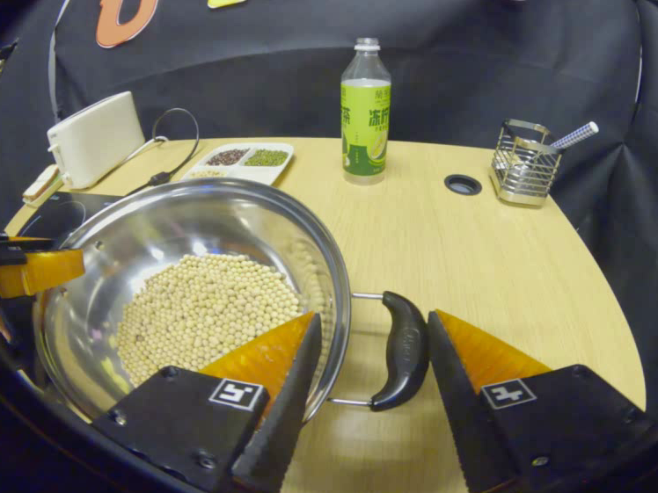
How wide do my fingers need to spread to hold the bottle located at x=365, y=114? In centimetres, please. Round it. 6 centimetres
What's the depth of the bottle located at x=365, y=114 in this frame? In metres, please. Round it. 0.33 metres
